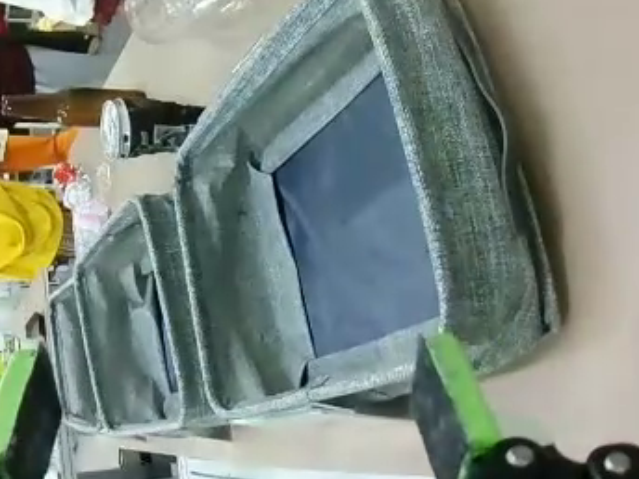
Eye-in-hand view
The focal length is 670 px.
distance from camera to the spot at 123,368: 81.9 cm
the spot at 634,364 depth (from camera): 30.0 cm
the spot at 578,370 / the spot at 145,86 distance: 71.9 cm
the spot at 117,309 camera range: 83.7 cm
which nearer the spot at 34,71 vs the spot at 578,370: the spot at 578,370
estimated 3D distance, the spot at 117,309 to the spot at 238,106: 44.2 cm
